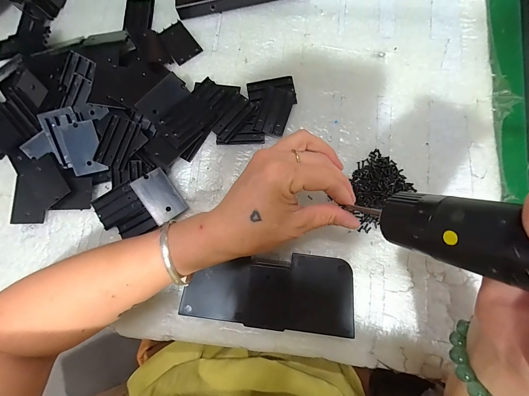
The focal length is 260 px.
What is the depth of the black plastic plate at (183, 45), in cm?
32.7
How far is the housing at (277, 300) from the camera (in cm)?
25.6
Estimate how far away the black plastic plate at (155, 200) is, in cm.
28.2
